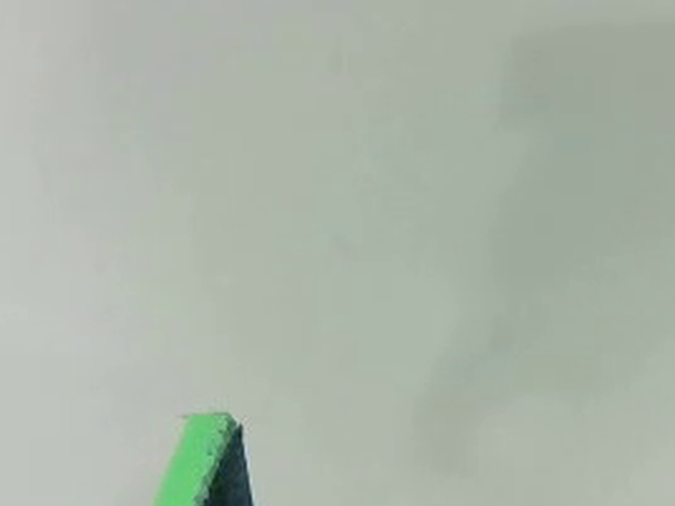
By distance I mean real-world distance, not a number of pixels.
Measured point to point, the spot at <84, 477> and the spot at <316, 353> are 11.2 cm apart.
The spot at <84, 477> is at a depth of 35.7 cm.
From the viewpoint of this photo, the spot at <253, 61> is 31.1 cm away.
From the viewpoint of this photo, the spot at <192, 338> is 33.9 cm away.
